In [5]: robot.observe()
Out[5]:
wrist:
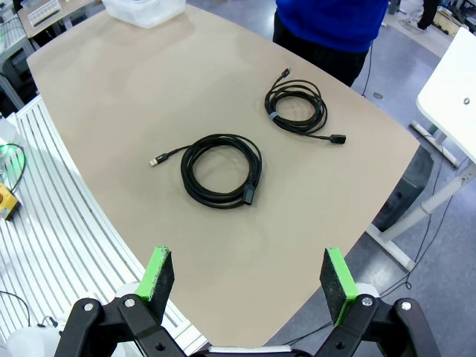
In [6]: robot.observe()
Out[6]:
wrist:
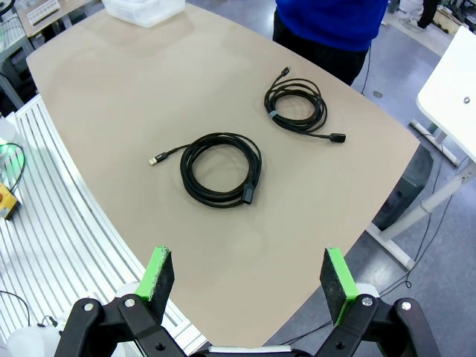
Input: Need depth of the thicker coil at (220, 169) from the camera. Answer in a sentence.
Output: From the lens, the thicker coil at (220, 169) is about 48.7 centimetres away.
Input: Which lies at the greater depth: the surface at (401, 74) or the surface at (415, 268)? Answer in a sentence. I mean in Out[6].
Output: Of the surface at (401, 74) and the surface at (415, 268), the one sitting further away is the surface at (401, 74).
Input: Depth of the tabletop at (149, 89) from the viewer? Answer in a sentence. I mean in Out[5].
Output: The depth at the tabletop at (149, 89) is 59.2 centimetres.
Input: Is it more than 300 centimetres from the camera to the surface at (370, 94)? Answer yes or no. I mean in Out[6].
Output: no
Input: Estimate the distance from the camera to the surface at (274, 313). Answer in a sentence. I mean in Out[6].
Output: The camera sees the surface at (274, 313) at a depth of 37.3 centimetres.
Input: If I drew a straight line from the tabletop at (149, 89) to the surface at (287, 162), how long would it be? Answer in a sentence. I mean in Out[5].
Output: The vector from the tabletop at (149, 89) to the surface at (287, 162) has a length of 36.7 centimetres.
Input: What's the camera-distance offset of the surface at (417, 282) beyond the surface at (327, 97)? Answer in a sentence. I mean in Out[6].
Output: Along the optical axis, the surface at (417, 282) is offset behind the surface at (327, 97) by 58.7 centimetres.
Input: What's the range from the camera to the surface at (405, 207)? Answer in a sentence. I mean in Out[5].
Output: The surface at (405, 207) appears at a camera distance of 113.8 centimetres.
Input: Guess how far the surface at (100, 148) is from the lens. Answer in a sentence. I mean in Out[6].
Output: The image puts the surface at (100, 148) at a depth of 51.3 centimetres.
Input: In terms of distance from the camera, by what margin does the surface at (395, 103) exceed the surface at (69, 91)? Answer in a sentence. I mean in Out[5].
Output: The depth of the surface at (395, 103) exceeds that of the surface at (69, 91) by 117.3 centimetres.
